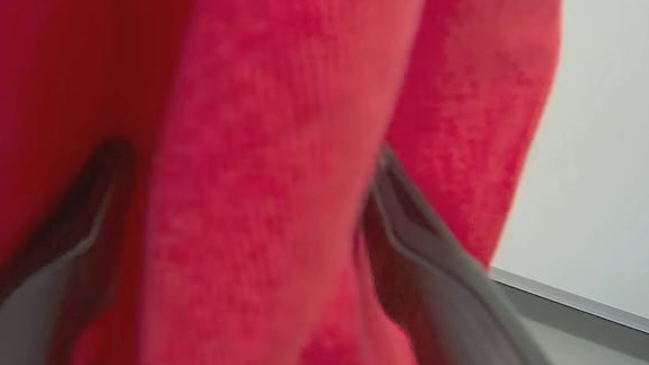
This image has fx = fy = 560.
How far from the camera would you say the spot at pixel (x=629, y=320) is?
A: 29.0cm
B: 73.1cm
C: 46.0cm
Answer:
B: 73.1cm
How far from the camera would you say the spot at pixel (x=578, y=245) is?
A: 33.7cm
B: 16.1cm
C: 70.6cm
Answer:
C: 70.6cm
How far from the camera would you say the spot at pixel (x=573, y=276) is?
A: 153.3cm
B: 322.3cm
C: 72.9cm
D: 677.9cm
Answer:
C: 72.9cm
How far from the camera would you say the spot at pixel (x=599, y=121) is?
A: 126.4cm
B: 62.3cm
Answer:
B: 62.3cm
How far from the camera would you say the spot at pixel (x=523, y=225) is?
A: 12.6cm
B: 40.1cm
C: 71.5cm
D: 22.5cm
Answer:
C: 71.5cm
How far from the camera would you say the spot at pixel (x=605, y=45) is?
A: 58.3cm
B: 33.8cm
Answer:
A: 58.3cm
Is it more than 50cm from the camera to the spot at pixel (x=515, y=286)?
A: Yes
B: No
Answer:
A: Yes
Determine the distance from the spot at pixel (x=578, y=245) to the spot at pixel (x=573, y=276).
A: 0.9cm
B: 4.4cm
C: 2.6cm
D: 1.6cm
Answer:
B: 4.4cm
